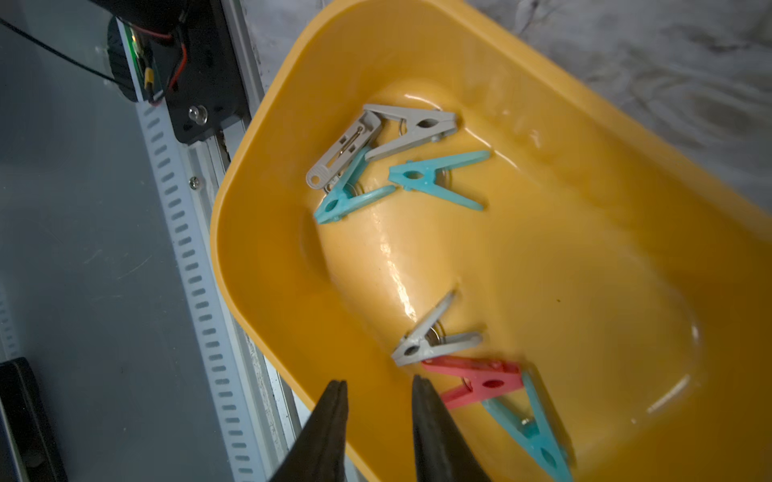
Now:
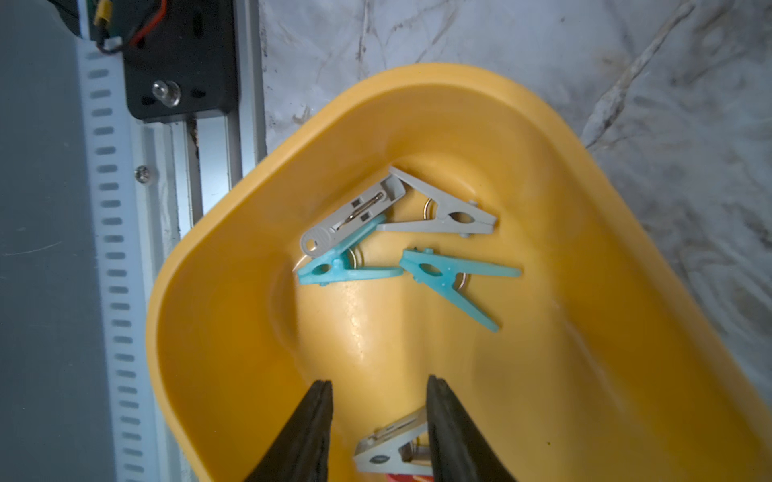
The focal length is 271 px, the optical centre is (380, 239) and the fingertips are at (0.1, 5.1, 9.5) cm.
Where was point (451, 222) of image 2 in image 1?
[420, 130]
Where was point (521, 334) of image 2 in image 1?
[506, 204]
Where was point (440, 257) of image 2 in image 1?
[419, 161]
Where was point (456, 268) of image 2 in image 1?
[434, 166]
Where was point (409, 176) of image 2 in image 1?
[378, 105]
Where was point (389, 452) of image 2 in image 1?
[418, 340]
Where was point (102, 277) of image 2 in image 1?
[183, 273]
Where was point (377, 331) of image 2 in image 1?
[387, 247]
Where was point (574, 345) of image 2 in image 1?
[556, 198]
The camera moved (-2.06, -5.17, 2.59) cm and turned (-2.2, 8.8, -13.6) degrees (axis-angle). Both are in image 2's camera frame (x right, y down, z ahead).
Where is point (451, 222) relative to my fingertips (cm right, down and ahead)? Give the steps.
Match in image 1: (420, 130)
Lens distortion: small
Without the rotation = (420, 130) rotated by (2.2, -8.8, 13.6) degrees = (404, 128)
Parallax in y = 128 - 222 = -94 px
Pixels from centre = 128 - 239 = -111 px
Depth = (focal length · move down - pixels from centre · move ahead) / parallax = (271 · (-5.17) - (-111) · 2.59) / (-94) = (-1401.07 - (-287.49)) / (-94) = -1113.58 / (-94) = 11.8 cm
Right of the camera = (x - centre x) · depth / focal length = (451 - 380) · 11.8 / 271 = 3.1 cm
Down from the camera = (y - centre y) · depth / focal length = (222 - 239) · 11.8 / 271 = -0.7 cm
Offset = (right, down, depth) - fingertips = (3.1, -0.7, 11.8) - (0.1, 5.1, 9.5) = (3.0, -5.8, 2.3) cm
Is that point where the fingertips would close? no
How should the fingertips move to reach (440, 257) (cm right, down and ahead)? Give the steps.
Match in image 1: (419, 161)
Lens distortion: small
Without the rotation = (419, 161) rotated by (2.2, -8.8, 13.6) degrees = (396, 157)
Parallax in y = 157 - 257 = -100 px
Pixels from centre = 157 - 239 = -82 px
Depth = (focal length · move down - pixels from centre · move ahead) / parallax = (271 · (-5.17) - (-82) · 2.59) / (-100) = (-1401.07 - (-212.38)) / (-100) = -1188.69 / (-100) = 11.9 cm
Right of the camera = (x - centre x) · depth / focal length = (440 - 380) · 11.9 / 271 = 2.6 cm
Down from the camera = (y - centre y) · depth / focal length = (257 - 239) · 11.9 / 271 = 0.8 cm
Offset = (right, down, depth) - fingertips = (2.6, 0.8, 11.9) - (0.1, 5.1, 9.5) = (2.5, -4.3, 2.4) cm
Is that point where the fingertips would close? no
